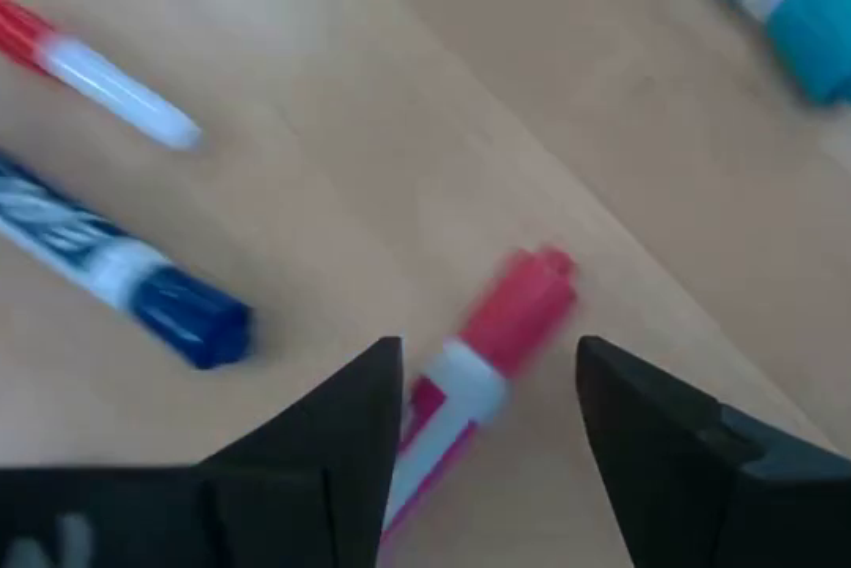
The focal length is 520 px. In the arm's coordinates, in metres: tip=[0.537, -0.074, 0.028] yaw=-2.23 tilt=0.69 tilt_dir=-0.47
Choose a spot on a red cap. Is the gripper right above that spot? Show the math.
Red cap: at (501, 322)
Going straight down, the gripper lands at: (491, 375)
Offset right in the image ≈ 0.004 m
Offset up in the image ≈ 0.012 m
Image right, in the arm's axes = (cos(yaw), sin(yaw)) = (cos(-2.23), sin(-2.23)) = (-0.612, -0.790)
Image up, in the arm's axes = (-sin(yaw), cos(yaw)) = (0.790, -0.612)
Move = offset right × image right + offset up × image up = 0.004 × (-0.612, -0.790) + 0.012 × (0.790, -0.612) = (0.007, -0.011) m
New position = tip + move = (0.537, -0.074) + (0.007, -0.011) = (0.544, -0.085) m
Distance to move = √(0.007² + (-0.011)²) = 0.013 m
Lined up (within 0.02 m)? 0.013 < 0.02, so yes
